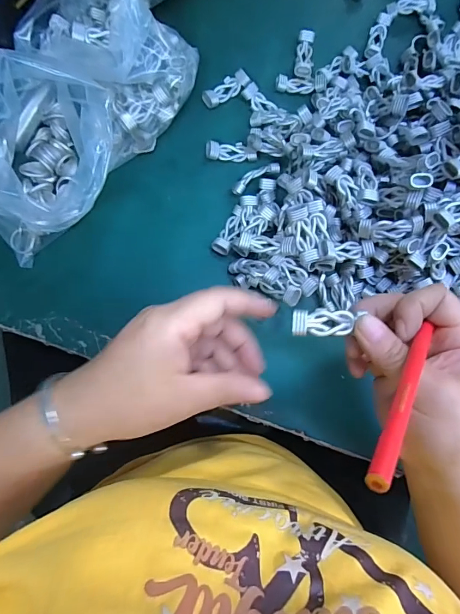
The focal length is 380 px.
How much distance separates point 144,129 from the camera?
31.5cm

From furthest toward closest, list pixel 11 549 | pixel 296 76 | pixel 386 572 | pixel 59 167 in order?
pixel 296 76
pixel 59 167
pixel 386 572
pixel 11 549

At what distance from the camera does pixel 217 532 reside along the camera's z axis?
19.4 cm

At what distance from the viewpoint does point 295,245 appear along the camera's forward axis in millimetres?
289

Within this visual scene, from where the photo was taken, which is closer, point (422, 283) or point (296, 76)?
point (422, 283)

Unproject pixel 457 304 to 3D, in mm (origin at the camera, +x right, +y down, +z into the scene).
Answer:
(130, -2, 211)

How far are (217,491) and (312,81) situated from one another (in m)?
0.343

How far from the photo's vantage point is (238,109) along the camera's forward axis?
0.338m

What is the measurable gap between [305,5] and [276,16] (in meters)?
0.032

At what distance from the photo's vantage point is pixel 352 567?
0.647ft

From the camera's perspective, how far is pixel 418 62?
332 mm

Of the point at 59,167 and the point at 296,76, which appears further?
the point at 296,76

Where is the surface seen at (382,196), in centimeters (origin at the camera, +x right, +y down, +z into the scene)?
(11.6, -8.4, 28.1)

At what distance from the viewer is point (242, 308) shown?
233mm

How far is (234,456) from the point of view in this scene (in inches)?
12.42

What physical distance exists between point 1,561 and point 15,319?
0.622 feet

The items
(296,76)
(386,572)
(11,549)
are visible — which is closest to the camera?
(11,549)

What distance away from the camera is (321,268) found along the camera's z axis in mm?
302

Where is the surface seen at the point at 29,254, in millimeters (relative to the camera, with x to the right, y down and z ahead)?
(-160, -42, 312)

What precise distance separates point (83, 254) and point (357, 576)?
293 mm

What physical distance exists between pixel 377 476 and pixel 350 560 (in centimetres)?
9.5

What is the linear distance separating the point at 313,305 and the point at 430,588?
197 mm

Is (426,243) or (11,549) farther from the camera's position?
(426,243)
